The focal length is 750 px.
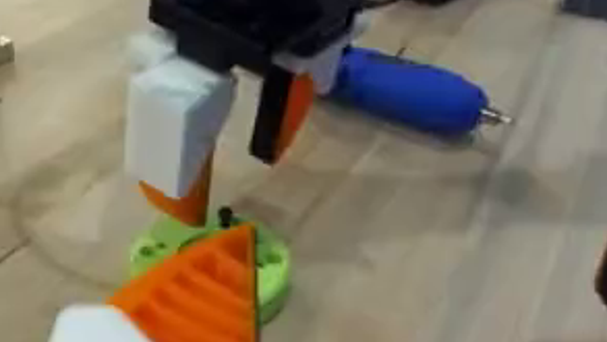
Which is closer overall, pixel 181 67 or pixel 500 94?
pixel 181 67

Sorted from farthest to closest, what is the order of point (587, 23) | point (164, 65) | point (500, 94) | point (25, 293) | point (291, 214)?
point (587, 23)
point (500, 94)
point (291, 214)
point (25, 293)
point (164, 65)

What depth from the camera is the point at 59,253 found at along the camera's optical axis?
42.9 centimetres

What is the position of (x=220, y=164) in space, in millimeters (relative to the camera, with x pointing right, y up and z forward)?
(-58, 4, 525)

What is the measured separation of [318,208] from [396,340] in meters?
0.12

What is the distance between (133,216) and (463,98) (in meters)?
0.25

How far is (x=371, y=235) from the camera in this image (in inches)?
18.58

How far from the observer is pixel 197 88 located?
331 mm

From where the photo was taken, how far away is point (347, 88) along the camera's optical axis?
0.59 meters

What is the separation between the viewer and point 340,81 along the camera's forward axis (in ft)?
1.95

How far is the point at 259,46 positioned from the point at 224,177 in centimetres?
20.3

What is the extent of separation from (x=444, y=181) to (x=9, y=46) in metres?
0.37

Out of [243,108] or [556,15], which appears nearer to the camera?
[243,108]

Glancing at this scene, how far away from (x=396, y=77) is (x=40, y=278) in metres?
0.30

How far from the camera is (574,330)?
416 millimetres

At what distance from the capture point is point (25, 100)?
1.900 feet

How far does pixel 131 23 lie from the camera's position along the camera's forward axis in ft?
2.36

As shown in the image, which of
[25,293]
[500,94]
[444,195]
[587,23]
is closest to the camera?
[25,293]

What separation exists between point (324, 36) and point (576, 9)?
54.5 centimetres

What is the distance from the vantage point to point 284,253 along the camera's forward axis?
416 mm

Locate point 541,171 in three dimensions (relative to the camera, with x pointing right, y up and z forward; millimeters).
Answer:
(170, -1, 555)

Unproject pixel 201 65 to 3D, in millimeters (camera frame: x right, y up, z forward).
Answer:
(-46, 47, 340)

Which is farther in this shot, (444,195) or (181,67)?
(444,195)
